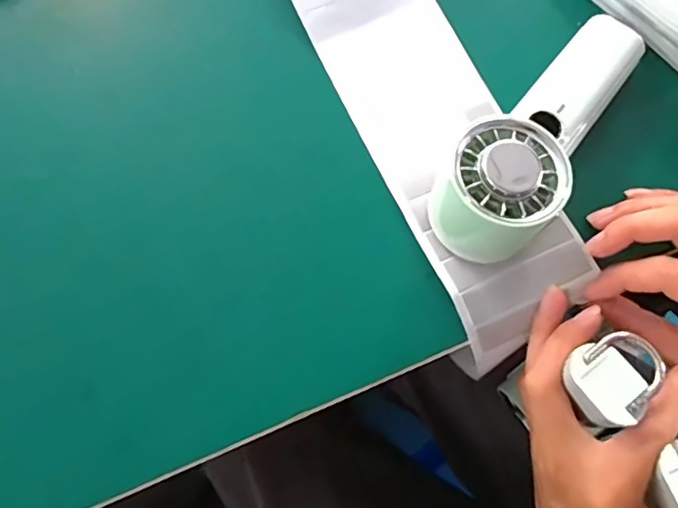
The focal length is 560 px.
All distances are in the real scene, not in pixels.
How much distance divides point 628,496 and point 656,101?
23.2 cm

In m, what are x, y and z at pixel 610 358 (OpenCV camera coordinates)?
(0.136, 0.050, 0.274)

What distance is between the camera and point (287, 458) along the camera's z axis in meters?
0.471

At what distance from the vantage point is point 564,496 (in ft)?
1.005

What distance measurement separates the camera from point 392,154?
34.3cm

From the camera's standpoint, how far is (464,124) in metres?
0.344

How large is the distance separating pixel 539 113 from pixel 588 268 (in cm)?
9.7

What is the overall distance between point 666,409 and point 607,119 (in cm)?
16.8

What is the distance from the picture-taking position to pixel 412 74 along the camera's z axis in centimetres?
35.5

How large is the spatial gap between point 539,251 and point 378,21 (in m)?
0.184

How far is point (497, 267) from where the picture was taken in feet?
1.051

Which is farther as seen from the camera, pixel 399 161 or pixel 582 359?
pixel 399 161

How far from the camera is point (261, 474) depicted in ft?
1.584

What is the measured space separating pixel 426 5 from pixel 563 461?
0.288 meters

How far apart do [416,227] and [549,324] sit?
3.63 inches

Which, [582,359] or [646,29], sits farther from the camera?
[646,29]

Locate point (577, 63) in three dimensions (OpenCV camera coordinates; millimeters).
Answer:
(145, -116, 315)

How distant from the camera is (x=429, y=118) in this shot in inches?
13.72

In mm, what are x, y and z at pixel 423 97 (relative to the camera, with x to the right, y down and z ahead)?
(57, -104, 351)

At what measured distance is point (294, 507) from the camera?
46.9 cm
